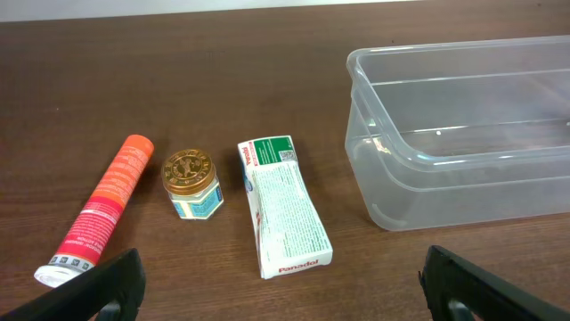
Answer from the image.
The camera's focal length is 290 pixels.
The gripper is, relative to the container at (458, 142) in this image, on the left.
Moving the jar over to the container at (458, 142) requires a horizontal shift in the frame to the right.
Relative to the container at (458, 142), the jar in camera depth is closer.
